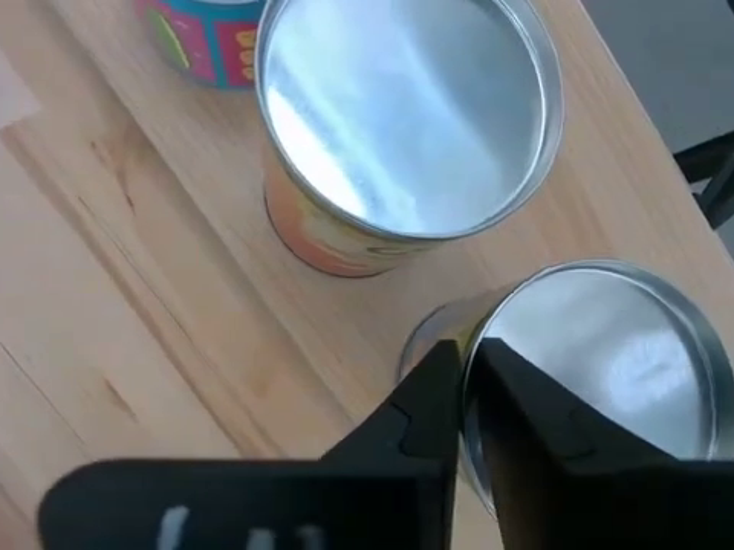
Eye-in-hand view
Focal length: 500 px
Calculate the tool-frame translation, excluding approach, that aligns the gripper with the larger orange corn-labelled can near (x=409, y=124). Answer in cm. left: 1.2 / up: 4.9
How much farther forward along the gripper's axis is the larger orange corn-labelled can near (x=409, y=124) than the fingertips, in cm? 0.6
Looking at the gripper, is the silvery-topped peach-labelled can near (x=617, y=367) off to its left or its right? right
